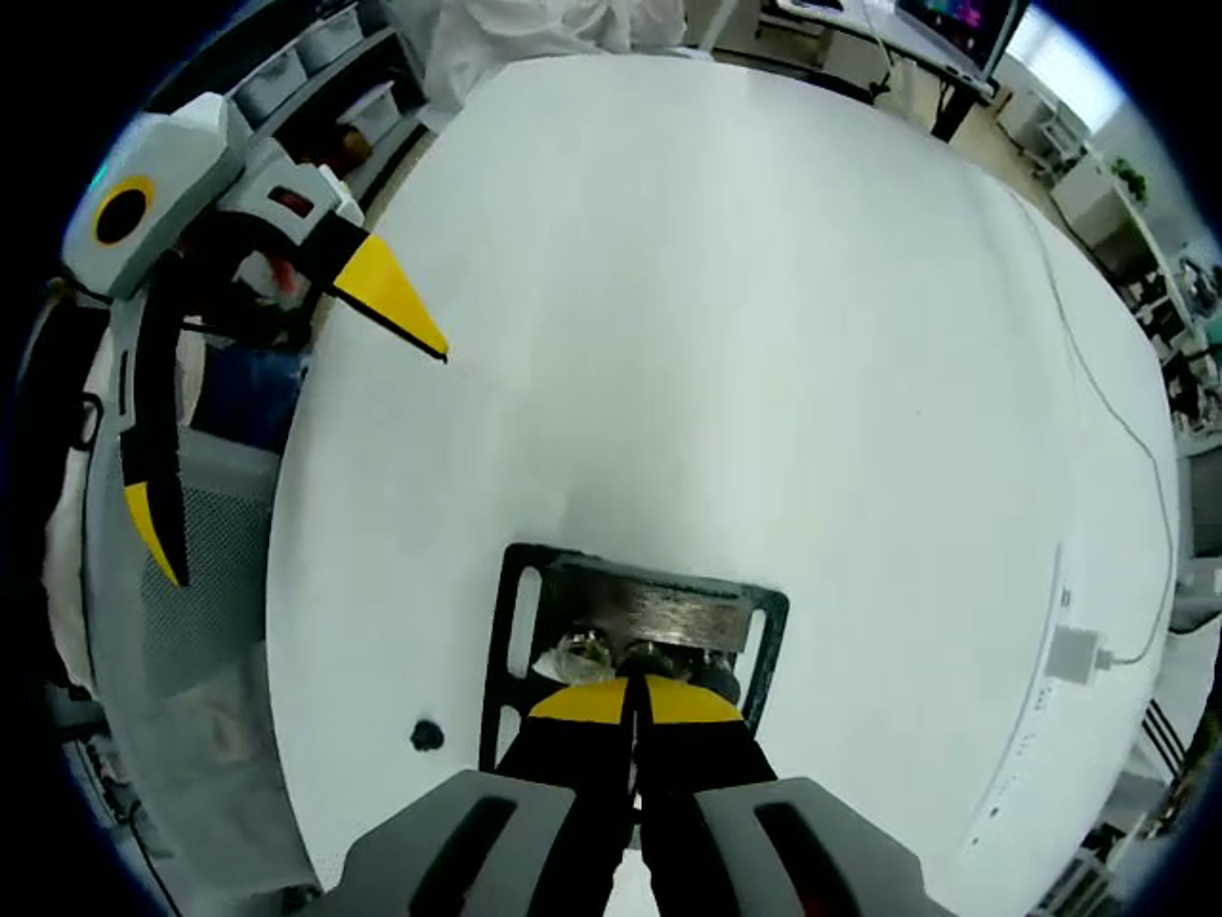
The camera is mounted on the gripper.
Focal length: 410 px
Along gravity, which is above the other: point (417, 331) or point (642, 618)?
point (417, 331)

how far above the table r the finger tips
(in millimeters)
57 mm

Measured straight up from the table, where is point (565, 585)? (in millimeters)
44 mm

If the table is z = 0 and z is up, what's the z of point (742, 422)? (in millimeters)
0 mm

